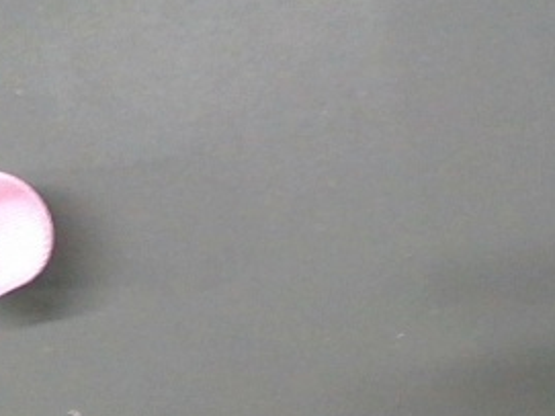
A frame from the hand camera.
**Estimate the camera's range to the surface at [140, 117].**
It's about 53 cm away.

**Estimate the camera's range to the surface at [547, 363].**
It's about 51 cm away.

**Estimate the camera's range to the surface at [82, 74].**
It's about 54 cm away.

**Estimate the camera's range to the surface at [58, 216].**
It's about 55 cm away.

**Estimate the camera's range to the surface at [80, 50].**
It's about 53 cm away.

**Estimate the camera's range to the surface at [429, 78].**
It's about 50 cm away.

